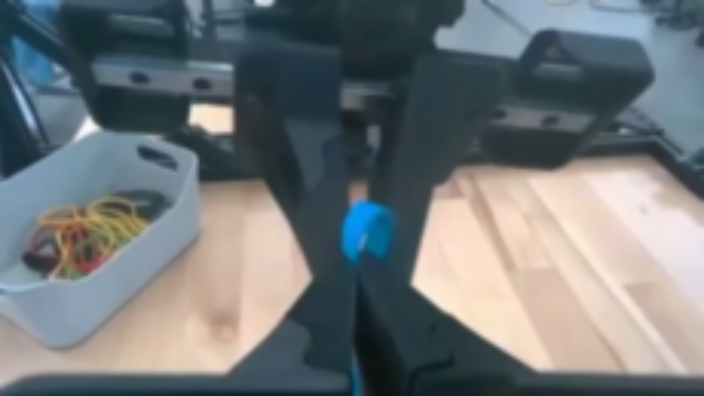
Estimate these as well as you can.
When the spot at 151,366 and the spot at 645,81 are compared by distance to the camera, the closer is the spot at 645,81.
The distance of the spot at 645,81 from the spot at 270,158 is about 118 mm.
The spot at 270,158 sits 152 mm from the camera.
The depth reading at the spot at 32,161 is 482 mm.
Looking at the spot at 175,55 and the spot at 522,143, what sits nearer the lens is the spot at 175,55.
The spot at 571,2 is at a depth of 3719 mm.
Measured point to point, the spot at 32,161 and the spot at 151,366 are 285 mm apart.
